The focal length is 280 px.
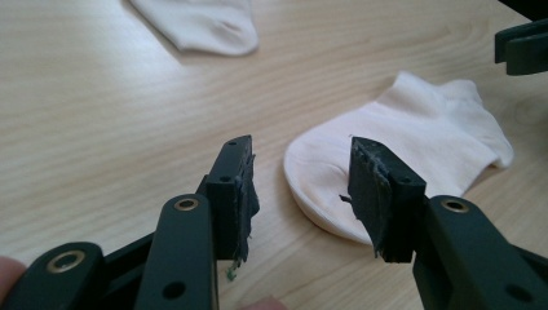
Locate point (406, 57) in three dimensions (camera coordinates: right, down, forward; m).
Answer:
(0.120, -0.089, 0.253)

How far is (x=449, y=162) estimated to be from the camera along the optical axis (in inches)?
6.71

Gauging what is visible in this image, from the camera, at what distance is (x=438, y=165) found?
16.8cm

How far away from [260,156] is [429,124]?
11.9 centimetres

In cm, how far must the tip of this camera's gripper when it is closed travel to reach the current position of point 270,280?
4.5

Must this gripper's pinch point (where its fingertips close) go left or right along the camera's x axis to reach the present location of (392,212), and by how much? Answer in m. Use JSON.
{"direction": "right", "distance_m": 0.022}

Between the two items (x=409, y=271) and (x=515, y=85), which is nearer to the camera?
(x=409, y=271)

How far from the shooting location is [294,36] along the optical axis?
229 mm

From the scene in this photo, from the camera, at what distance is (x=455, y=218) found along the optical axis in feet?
0.21

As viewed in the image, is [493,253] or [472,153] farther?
[472,153]

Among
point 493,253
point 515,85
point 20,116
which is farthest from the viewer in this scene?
point 515,85

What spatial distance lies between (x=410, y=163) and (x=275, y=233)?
0.10 meters

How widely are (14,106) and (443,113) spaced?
251 mm

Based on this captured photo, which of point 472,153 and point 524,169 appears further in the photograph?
point 524,169

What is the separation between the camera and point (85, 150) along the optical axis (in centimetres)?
12.9

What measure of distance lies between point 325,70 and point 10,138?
7.35 inches

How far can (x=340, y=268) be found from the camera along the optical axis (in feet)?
0.41

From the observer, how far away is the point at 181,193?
0.418ft

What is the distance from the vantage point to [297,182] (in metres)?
0.14

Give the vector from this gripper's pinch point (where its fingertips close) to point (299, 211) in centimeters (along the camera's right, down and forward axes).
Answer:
(0.2, 2.0, 2.2)

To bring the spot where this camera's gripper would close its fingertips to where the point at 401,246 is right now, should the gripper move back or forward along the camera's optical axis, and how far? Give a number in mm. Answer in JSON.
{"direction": "back", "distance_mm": 35}

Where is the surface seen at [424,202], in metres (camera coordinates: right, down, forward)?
(0.039, 0.012, 0.073)

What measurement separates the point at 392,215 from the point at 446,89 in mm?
190

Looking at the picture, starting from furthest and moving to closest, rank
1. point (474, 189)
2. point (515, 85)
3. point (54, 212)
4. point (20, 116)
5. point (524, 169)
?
1. point (515, 85)
2. point (524, 169)
3. point (474, 189)
4. point (20, 116)
5. point (54, 212)

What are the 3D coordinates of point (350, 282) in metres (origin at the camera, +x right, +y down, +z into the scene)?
(0.033, 0.055, 0.121)

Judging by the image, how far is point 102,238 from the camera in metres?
0.11
